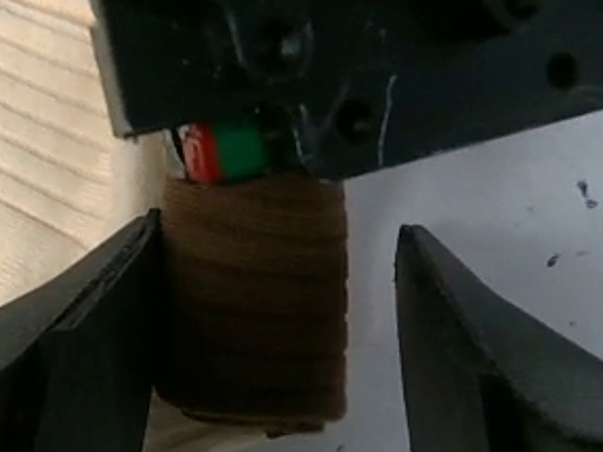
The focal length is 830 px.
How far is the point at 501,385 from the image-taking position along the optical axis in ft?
0.257

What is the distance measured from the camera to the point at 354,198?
0.169 m

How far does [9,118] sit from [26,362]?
94 mm

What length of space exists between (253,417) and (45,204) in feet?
0.199

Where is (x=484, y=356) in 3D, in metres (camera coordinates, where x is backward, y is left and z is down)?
(-0.088, -0.019, 0.014)

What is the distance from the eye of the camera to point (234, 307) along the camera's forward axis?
0.465 ft

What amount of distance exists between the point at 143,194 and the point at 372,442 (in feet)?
0.221

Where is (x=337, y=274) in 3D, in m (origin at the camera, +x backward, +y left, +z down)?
(-0.146, -0.006, 0.008)

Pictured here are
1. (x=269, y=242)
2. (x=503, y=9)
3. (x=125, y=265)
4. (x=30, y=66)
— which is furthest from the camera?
(x=30, y=66)

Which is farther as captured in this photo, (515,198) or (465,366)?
(515,198)

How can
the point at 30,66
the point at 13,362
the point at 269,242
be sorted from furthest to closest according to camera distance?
the point at 30,66, the point at 269,242, the point at 13,362

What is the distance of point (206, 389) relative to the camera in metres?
0.143

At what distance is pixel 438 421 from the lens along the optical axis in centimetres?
10.4

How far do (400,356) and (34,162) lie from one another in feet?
0.269

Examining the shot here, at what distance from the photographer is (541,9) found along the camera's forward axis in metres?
0.061

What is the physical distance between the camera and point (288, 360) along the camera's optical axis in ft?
0.471

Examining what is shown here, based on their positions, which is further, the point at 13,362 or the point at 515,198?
the point at 515,198

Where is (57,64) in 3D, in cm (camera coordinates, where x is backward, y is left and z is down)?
(-16.7, 5.0, -3.3)

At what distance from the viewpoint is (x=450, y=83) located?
0.062 m

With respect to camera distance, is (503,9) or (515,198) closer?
(503,9)

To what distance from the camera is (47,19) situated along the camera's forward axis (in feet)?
0.548
